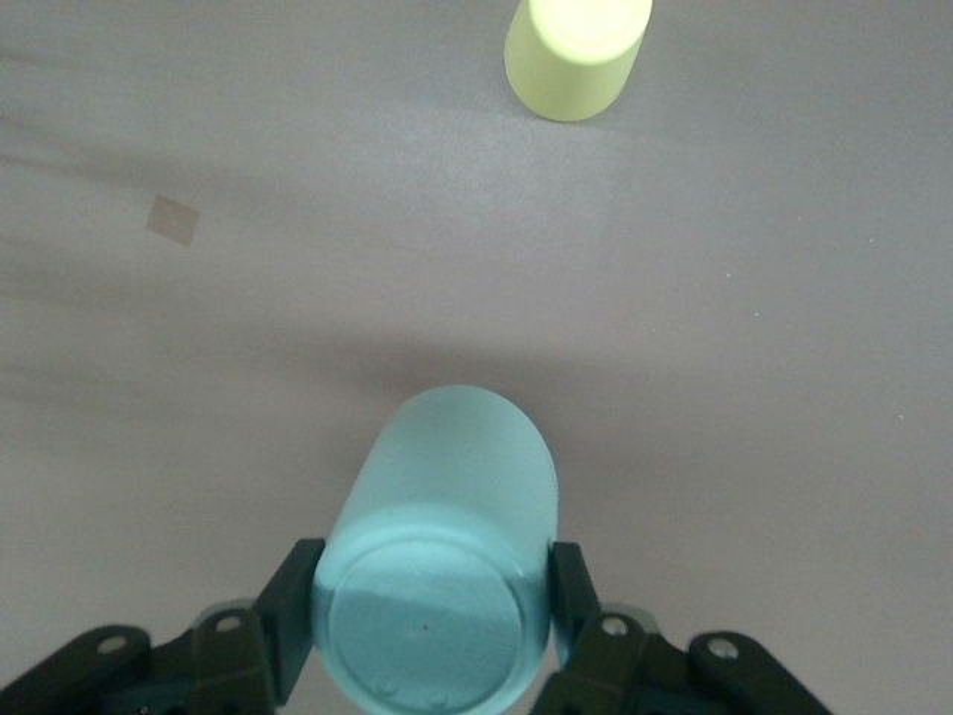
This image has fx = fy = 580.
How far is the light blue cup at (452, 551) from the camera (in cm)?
13.2
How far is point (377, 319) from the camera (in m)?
0.373
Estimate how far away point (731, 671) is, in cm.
9.8
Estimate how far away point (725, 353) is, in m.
0.374
